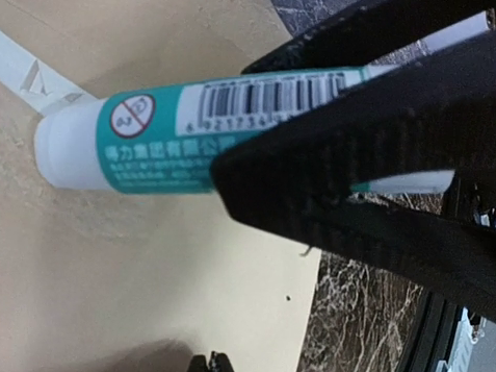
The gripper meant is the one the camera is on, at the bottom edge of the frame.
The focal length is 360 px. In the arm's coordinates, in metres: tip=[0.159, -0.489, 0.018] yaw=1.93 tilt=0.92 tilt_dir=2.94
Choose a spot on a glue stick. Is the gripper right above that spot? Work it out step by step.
Glue stick: pixel (150, 140)
Spot straight below the gripper: (200, 365)
Gap right in the image ≈ -0.036 m
Gap up in the image ≈ 0.050 m
Image right, in the arm's axes = (cos(yaw), sin(yaw)) = (cos(1.93), sin(1.93)) = (-0.352, 0.936)
Image up, in the arm's axes = (-sin(yaw), cos(yaw)) = (-0.936, -0.352)
Move = gap right × image right + gap up × image up = -0.036 × (-0.352, 0.936) + 0.050 × (-0.936, -0.352) = (-0.034, -0.051) m
New position = tip + move = (0.159, -0.489) + (-0.034, -0.051) = (0.125, -0.540) m
Length of the move = √((-0.034)² + (-0.051)²) = 0.061 m
Lined up (within 0.02 m)? 0.061 ≥ 0.02, so no
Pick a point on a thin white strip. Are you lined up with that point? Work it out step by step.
Thin white strip: pixel (27, 77)
Spot straight below the gripper: (200, 365)
Gap right in the image ≈ -0.058 m
Gap up in the image ≈ 0.078 m
Image right, in the arm's axes = (cos(yaw), sin(yaw)) = (cos(1.93), sin(1.93)) = (-0.352, 0.936)
Image up, in the arm's axes = (-sin(yaw), cos(yaw)) = (-0.936, -0.352)
Move = gap right × image right + gap up × image up = -0.058 × (-0.352, 0.936) + 0.078 × (-0.936, -0.352) = (-0.053, -0.082) m
New position = tip + move = (0.159, -0.489) + (-0.053, -0.082) = (0.106, -0.571) m
Length of the move = √((-0.053)² + (-0.082)²) = 0.098 m
Lined up (within 0.02 m)? 0.098 ≥ 0.02, so no
